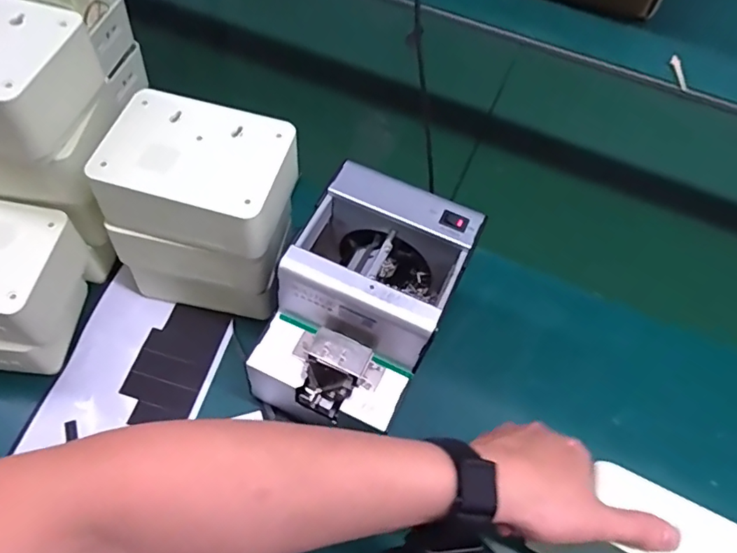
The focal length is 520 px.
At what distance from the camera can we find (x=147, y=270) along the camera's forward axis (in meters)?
0.468

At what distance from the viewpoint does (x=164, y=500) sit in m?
0.231

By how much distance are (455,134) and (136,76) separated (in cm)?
37.6

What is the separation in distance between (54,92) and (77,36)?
0.145ft

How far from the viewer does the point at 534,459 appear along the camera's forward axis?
333 millimetres

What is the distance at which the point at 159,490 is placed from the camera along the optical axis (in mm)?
231

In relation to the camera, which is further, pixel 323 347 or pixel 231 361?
pixel 231 361

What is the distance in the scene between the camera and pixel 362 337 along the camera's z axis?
0.415m

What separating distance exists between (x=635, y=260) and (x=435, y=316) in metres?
0.442

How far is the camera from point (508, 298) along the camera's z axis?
1.871 feet

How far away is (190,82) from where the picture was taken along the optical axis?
69.3 cm

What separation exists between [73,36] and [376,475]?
0.364m

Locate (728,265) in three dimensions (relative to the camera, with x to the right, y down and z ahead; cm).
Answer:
(43.3, -0.8, 68.0)

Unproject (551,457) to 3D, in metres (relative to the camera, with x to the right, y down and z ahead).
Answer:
(0.119, 0.120, 0.342)

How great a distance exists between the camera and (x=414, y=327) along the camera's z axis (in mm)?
370

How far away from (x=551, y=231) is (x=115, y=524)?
621mm

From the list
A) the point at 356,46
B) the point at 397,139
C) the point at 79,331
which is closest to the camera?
the point at 79,331

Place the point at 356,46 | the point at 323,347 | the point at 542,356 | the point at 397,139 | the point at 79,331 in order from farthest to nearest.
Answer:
the point at 356,46, the point at 397,139, the point at 542,356, the point at 79,331, the point at 323,347

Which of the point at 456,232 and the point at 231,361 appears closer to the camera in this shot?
the point at 456,232

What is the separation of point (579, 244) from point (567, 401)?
266 millimetres

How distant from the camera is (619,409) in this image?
19.85 inches

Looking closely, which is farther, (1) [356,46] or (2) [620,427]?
(1) [356,46]

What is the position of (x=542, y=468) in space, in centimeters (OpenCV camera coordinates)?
(11.0, 12.3, 33.0)
